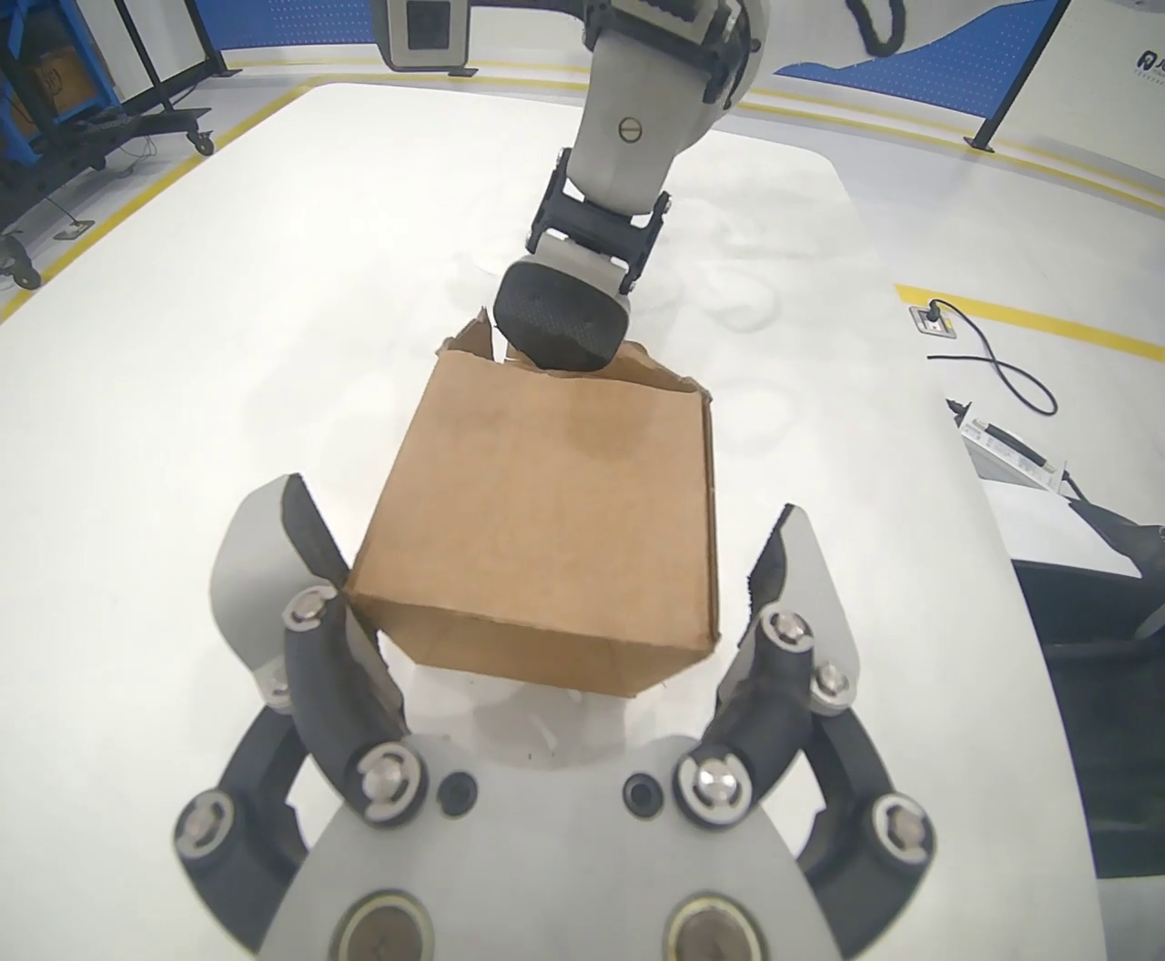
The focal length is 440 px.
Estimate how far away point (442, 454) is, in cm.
11.1
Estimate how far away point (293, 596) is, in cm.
8.4
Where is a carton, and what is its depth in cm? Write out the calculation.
Location: (557, 474)
Opposite edges: (389, 476), (715, 539)
Size in the image = √((715 - 389)² + (539 - 476)²) = 332 px
Real size ≈ 8.1 cm
Distance = focal length × real size / size in the image = 440 × 8.1 / 332 = 10.7 cm
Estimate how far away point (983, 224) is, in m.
1.670
